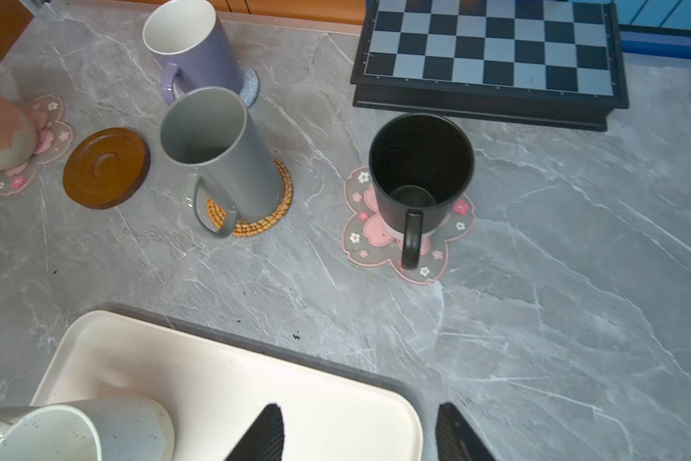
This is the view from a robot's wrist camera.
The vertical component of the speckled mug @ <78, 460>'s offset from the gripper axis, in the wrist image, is 20 centimetres down.
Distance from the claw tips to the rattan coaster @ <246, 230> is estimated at 30 centimetres.
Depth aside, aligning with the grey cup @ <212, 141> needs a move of 14 centimetres to the left and 3 centimetres up.
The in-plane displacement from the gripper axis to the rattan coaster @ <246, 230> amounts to 13 centimetres to the left and 6 centimetres down.
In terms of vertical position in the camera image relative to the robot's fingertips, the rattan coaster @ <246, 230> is further up.
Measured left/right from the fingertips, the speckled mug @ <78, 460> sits 25 centimetres to the left.
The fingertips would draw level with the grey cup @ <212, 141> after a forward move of 26 centimetres.
